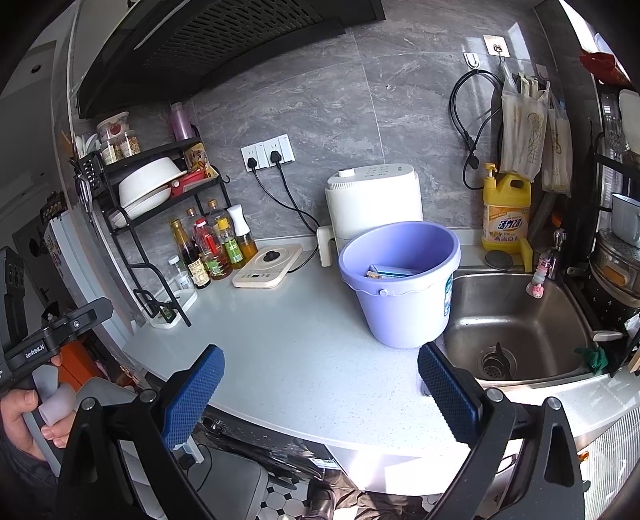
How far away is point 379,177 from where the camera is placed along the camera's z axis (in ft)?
1.450

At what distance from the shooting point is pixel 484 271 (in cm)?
51.4

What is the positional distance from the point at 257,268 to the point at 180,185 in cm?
35.6

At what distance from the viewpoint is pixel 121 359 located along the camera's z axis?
3.291 feet

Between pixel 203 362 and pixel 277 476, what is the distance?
97.9 cm

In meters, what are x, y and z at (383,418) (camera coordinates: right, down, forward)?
(0.092, 0.209, 0.304)

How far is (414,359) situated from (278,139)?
2.210ft

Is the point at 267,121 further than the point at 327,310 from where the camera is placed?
Yes

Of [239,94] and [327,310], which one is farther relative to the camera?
[239,94]

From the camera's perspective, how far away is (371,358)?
0.404 m

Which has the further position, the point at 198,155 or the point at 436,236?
the point at 198,155

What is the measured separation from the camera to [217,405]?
0.384 meters

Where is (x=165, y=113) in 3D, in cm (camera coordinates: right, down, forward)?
(-58.8, -61.5, 64.6)

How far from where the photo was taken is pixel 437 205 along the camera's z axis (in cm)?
62.2

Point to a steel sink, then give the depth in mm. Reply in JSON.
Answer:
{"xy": [516, 328], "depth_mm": 503}

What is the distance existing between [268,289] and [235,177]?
417mm

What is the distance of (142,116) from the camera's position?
1.822 feet

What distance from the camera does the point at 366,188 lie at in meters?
0.436
